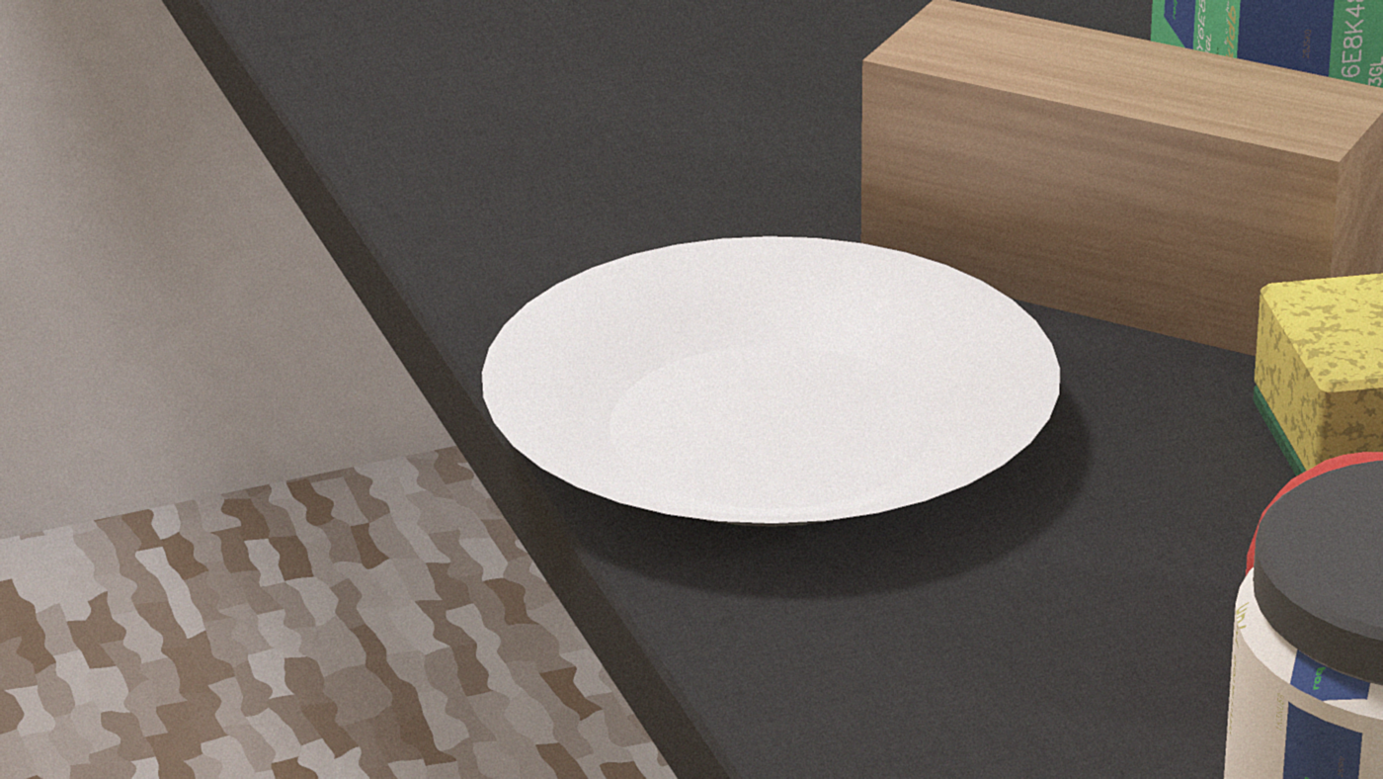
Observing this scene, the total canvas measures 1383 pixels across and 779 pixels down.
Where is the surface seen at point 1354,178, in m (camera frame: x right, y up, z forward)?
(0.198, 0.063, 1.159)

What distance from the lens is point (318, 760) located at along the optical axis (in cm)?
218.2

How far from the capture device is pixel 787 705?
3.367 ft

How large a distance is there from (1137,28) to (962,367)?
27.6cm

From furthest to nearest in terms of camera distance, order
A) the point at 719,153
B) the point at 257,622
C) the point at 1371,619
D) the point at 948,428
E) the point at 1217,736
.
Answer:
the point at 257,622 > the point at 719,153 > the point at 948,428 > the point at 1217,736 > the point at 1371,619

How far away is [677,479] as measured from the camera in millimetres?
1119

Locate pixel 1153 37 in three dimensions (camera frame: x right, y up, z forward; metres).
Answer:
(0.159, 0.122, 1.339)

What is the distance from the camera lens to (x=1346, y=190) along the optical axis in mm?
1155

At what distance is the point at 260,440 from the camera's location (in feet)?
7.959

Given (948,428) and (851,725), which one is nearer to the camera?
(851,725)

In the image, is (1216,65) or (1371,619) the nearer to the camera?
(1371,619)

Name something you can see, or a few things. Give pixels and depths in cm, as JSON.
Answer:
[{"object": "plate", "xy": [771, 380], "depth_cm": 116.9}]

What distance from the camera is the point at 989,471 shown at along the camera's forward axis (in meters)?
1.086

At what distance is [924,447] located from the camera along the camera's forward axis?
3.717 feet

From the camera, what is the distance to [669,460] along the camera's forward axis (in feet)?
3.703

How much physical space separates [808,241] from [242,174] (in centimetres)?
117.1

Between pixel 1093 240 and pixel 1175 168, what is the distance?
40 mm

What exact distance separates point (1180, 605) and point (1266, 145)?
0.161m
